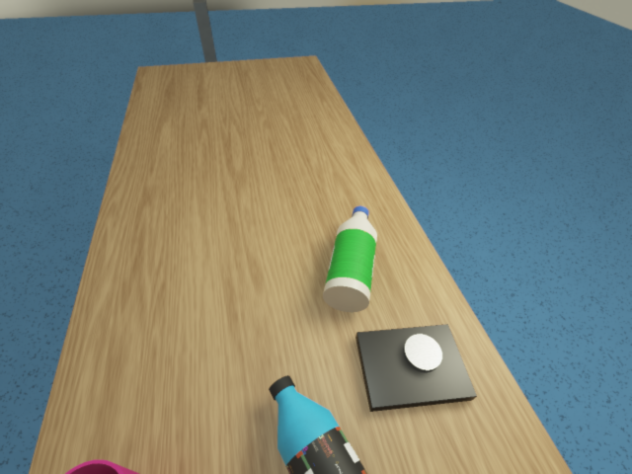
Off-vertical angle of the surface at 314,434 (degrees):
86
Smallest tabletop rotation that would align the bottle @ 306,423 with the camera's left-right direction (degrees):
58
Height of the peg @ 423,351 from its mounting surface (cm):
1.1
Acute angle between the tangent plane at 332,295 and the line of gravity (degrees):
0
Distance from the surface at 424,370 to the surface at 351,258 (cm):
18.2
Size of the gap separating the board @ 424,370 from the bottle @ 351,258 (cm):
3.4
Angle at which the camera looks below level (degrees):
48
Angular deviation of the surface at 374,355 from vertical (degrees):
90
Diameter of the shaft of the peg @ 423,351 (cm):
4.9
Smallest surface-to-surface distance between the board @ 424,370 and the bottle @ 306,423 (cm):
5.2
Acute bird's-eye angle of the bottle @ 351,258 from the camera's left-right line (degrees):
78
